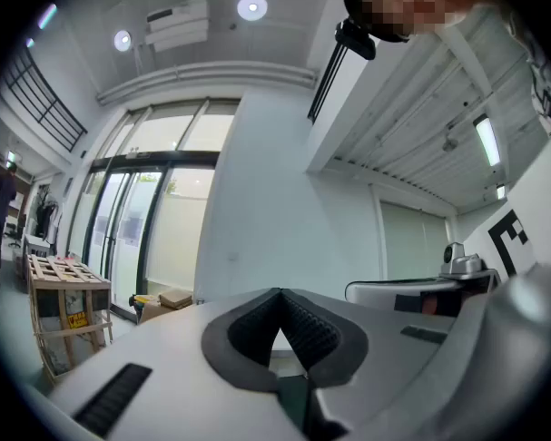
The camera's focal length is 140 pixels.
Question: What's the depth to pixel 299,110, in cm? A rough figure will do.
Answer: ~216 cm.

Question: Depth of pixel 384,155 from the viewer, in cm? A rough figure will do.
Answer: ~152 cm.

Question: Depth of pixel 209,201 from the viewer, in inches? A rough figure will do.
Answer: ~57 in.

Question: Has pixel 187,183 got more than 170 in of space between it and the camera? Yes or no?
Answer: No.

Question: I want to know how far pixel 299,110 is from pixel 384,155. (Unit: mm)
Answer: ~1722 mm.

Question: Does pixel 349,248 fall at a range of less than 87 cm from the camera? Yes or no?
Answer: No.

